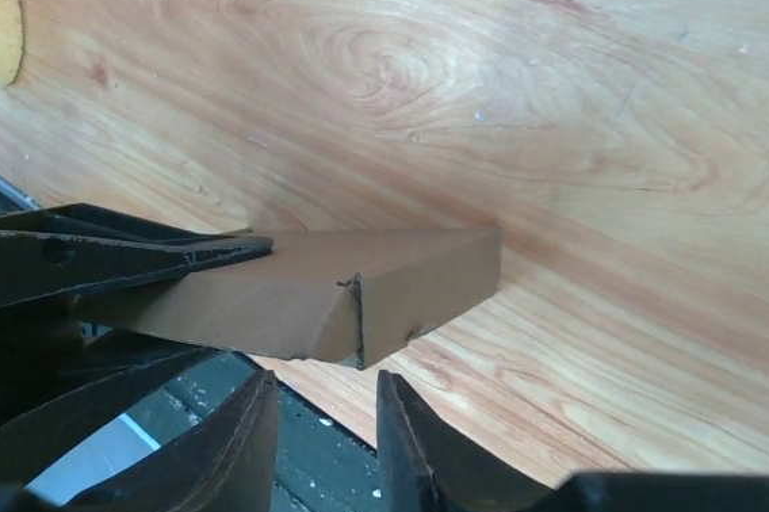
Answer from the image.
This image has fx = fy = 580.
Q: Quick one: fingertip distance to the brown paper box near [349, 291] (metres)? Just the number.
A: 0.026
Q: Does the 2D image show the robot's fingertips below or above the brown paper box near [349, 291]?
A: below
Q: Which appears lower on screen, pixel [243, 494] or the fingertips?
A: pixel [243, 494]
